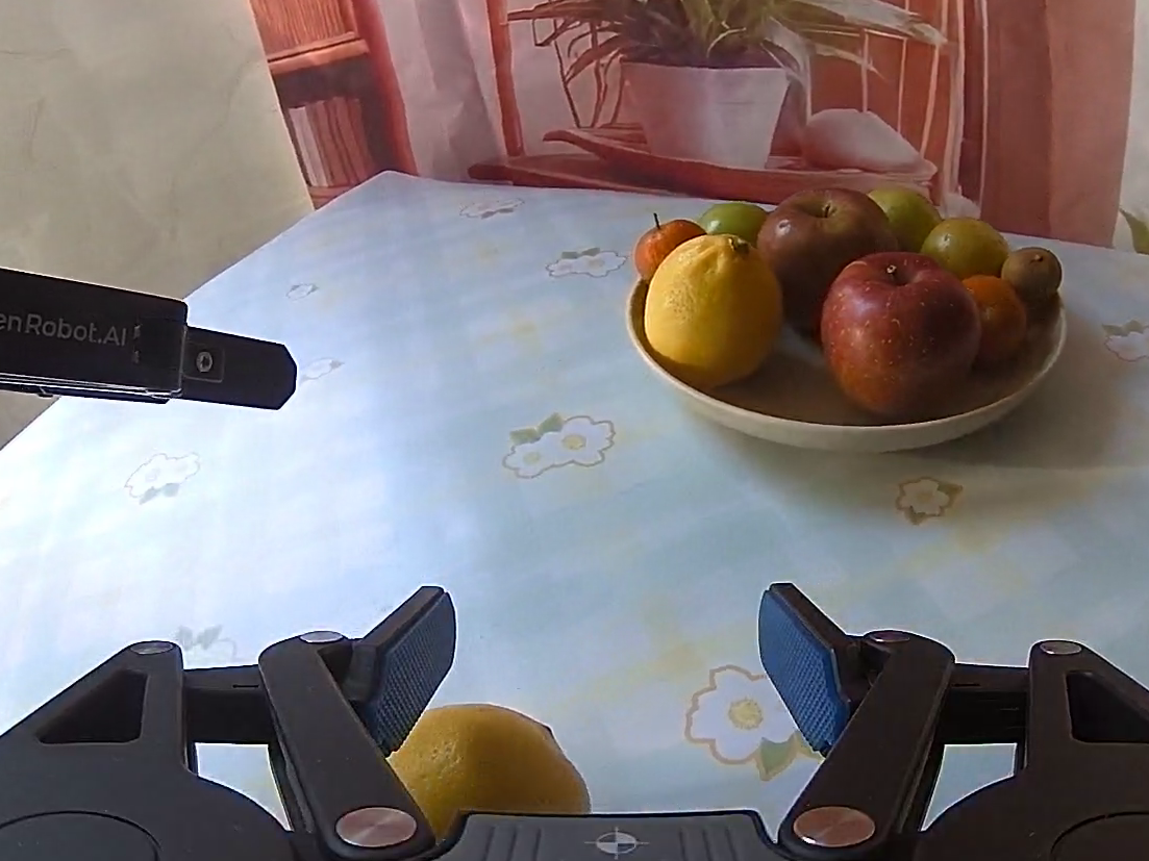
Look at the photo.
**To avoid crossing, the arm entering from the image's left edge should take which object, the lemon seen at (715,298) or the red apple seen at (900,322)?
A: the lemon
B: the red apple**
A

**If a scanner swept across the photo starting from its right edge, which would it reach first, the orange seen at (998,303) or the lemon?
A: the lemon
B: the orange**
B

